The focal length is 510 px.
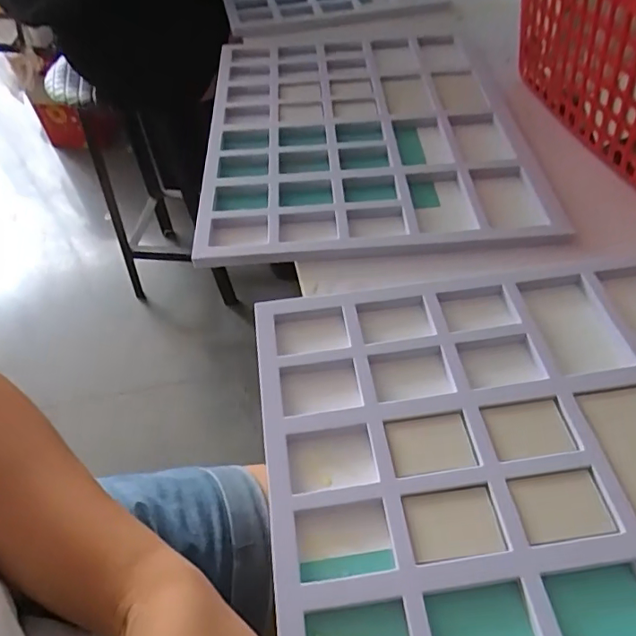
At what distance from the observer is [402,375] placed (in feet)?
1.20

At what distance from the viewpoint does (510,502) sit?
30.3cm

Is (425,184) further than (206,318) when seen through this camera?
No

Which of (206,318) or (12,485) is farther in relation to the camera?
(206,318)

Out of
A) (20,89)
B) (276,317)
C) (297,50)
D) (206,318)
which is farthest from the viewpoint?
(20,89)

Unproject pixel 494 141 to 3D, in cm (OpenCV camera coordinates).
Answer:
(20.2, -20.2, 58.2)

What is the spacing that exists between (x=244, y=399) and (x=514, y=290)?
0.96 metres

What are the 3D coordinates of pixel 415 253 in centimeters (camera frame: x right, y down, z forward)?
(9.0, -6.0, 47.0)

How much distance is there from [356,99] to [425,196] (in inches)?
7.46

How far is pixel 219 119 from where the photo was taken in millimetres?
624

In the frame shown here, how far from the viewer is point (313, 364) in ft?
1.22

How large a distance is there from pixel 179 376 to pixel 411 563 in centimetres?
112.6

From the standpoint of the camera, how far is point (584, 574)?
277mm

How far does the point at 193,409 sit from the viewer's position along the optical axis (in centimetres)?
128.0

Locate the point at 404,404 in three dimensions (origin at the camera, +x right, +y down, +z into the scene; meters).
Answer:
(0.059, 0.059, 0.348)

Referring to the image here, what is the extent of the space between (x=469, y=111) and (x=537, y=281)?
292 millimetres

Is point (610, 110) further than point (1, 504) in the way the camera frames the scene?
Yes

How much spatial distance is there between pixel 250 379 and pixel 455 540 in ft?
3.42

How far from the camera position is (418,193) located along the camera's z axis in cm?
53.5

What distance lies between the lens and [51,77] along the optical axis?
1.08 metres

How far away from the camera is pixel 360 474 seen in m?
0.32

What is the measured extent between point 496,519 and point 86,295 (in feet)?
5.06

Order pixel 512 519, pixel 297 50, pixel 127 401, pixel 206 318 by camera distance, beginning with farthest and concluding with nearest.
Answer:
pixel 206 318 → pixel 127 401 → pixel 297 50 → pixel 512 519
